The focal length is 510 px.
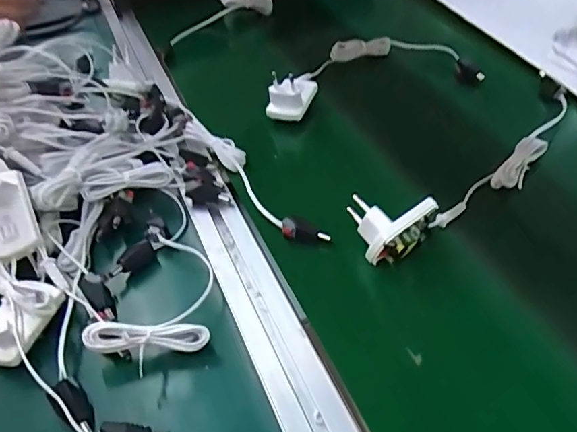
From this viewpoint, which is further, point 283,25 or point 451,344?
point 283,25

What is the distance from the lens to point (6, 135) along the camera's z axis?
16.91 inches

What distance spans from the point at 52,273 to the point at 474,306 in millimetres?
324

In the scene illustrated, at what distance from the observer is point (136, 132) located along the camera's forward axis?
512 millimetres

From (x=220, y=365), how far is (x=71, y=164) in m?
0.217

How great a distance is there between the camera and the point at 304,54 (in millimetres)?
932

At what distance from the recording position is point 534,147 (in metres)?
0.460

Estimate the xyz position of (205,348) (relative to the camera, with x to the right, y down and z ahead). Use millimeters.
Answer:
(-56, 89, 345)

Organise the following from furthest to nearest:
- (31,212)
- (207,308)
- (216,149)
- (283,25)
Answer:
(283,25) → (216,149) → (31,212) → (207,308)

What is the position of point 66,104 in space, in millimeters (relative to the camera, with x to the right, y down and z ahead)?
(-209, -105, 483)

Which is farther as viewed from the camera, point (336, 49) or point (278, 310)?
point (336, 49)

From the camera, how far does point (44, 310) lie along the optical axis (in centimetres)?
34.5

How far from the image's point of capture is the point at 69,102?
19.01 inches

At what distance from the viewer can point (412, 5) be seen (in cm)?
77.9

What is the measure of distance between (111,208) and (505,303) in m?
0.331

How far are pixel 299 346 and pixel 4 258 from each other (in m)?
0.228

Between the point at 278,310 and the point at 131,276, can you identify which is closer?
the point at 278,310

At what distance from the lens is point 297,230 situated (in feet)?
1.331

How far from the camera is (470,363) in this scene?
1.334 feet

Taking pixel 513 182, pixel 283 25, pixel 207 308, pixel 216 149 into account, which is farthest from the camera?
pixel 283 25

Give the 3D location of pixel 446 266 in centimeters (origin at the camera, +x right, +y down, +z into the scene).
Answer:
(12.4, 4.0, 40.1)

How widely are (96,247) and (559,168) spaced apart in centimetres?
40.5

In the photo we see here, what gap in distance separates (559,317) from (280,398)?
24.2 cm
